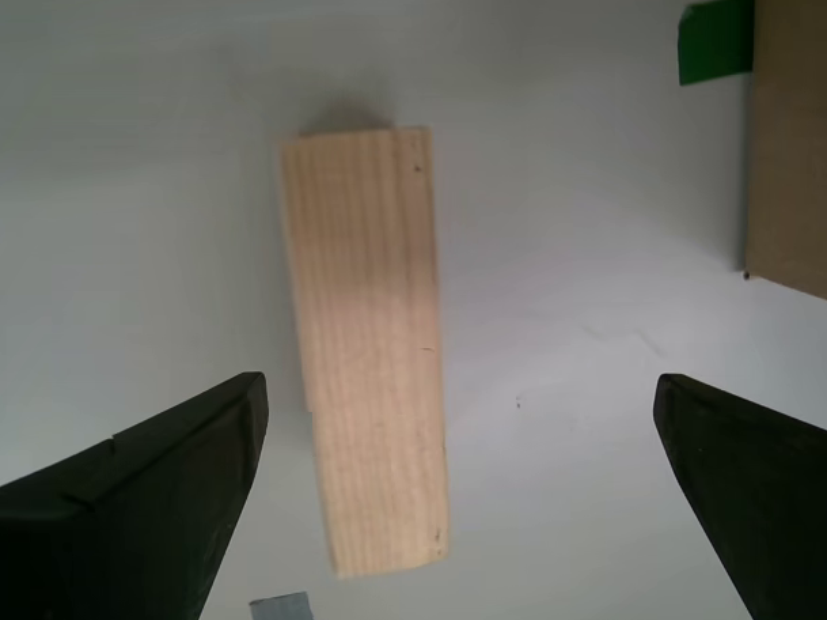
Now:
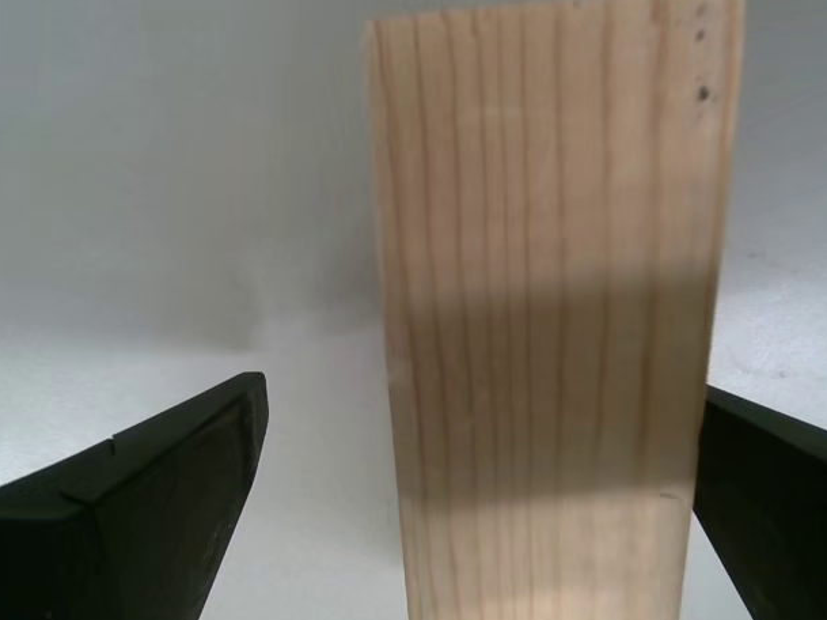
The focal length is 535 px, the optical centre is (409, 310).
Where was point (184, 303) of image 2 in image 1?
[164, 279]
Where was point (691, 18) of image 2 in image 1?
[409, 139]
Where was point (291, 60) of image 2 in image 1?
[233, 124]
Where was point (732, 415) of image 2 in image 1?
on the gripper
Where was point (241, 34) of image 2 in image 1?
[201, 108]
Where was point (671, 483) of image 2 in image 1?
[428, 341]
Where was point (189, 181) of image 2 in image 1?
[167, 199]
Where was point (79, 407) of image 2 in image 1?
[88, 354]
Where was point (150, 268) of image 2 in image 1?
[140, 256]
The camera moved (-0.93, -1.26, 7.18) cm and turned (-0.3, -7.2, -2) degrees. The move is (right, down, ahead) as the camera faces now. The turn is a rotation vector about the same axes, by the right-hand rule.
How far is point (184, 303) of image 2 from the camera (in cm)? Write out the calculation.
Match in image 1: (164, 279)
Lens distortion: small
With the camera's turn undone = (164, 279) rotated by (0.3, 7.2, 2) degrees = (242, 271)
Parallax in x = 242 − 184 = 58 px
Pixels from centre = 242 − 409 = -167 px
Depth = (focal length × move right − pixels from centre × move ahead) / parallax = (535 × (-0.93) − (-167) × 7.18) / 58 = (-497.55 − (-1199.06)) / 58 = 701.51 / 58 = 12.1 cm
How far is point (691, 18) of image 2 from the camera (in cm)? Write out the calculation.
Match in image 1: (409, 139)
Lens distortion: small
With the camera's turn undone = (409, 139) rotated by (0.3, 7.2, 2) degrees = (483, 136)
Parallax in x = 483 − 691 = -208 px
Pixels from centre = 483 − 409 = 74 px
Depth = (focal length × move right − pixels from centre × move ahead) / parallax = (535 × (-0.93) − 74 × 7.18) / (-208) = (-497.55 − 531.32) / (-208) = -1028.87 / (-208) = 4.9 cm
